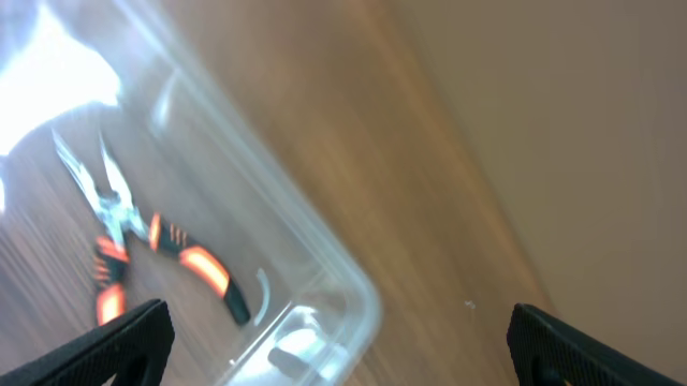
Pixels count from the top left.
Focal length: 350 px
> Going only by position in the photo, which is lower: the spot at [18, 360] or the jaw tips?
the spot at [18, 360]
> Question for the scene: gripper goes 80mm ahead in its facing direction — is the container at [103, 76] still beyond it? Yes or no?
yes
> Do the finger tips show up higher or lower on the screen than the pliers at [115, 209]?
lower
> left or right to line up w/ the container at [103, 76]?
left
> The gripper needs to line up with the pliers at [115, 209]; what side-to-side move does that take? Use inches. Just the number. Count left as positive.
6
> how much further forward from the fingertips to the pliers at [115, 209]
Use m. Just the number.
0.14
